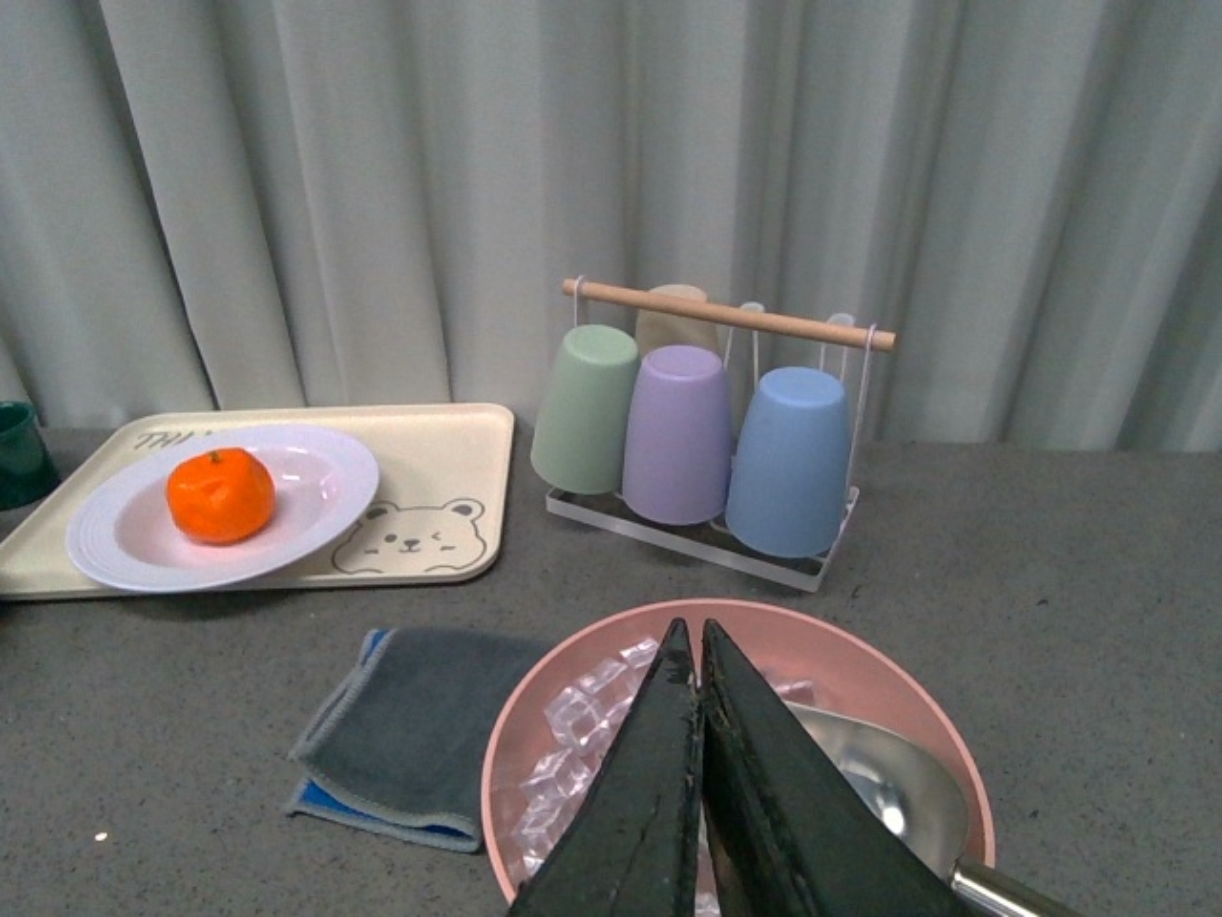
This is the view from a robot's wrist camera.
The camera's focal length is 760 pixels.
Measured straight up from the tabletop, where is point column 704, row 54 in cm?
33.6 centimetres
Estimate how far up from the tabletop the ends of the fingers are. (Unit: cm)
29.0 centimetres
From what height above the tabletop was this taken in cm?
36.1 centimetres
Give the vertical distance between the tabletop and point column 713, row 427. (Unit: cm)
12.8 centimetres
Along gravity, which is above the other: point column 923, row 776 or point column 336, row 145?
point column 336, row 145
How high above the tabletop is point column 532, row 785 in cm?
7.0 centimetres
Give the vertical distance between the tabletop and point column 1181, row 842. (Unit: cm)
0.0 centimetres
